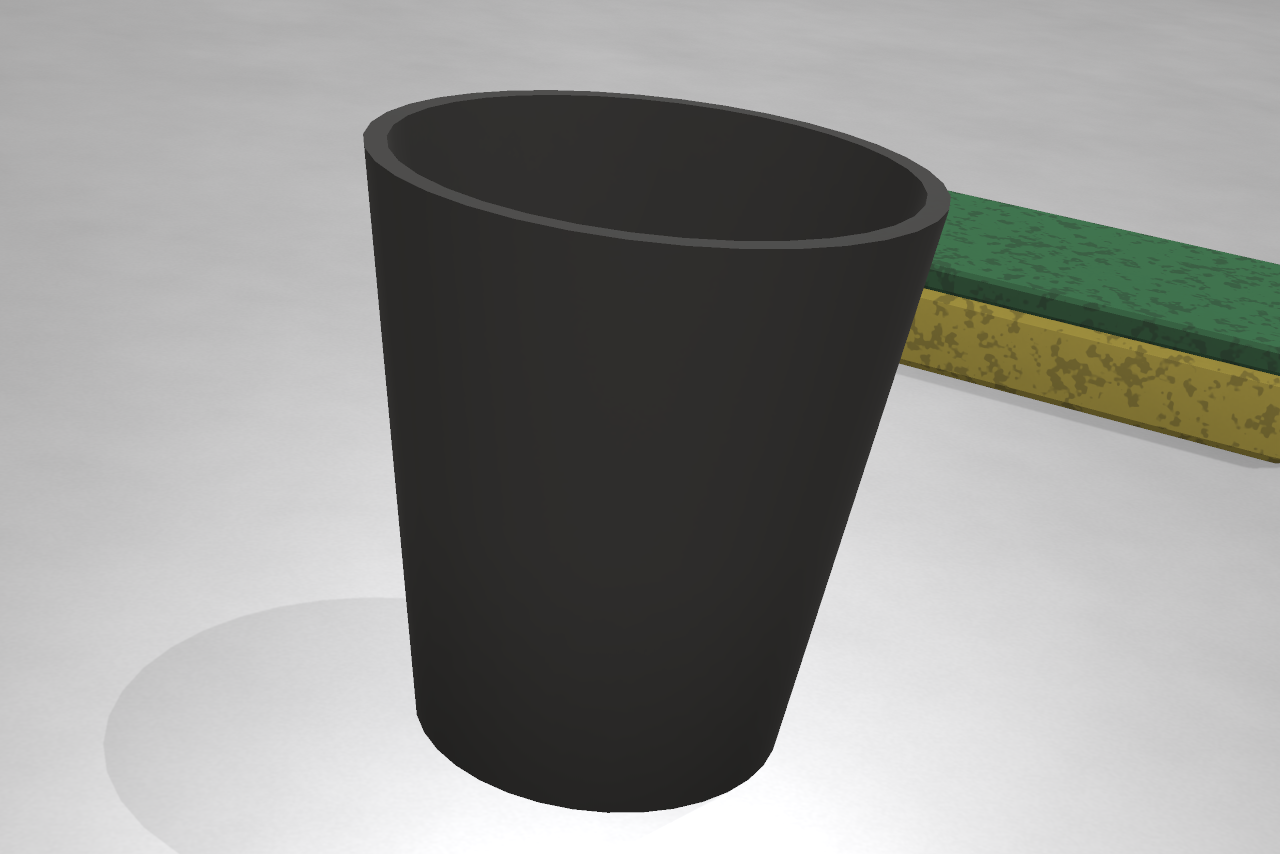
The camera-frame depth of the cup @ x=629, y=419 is 21.2 centimetres.
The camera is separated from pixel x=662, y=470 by 21.6 centimetres.
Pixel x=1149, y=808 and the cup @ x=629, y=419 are 10.3 centimetres apart.
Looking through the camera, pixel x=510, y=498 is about 22.2 centimetres away.
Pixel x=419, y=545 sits 23.9 centimetres from the camera.
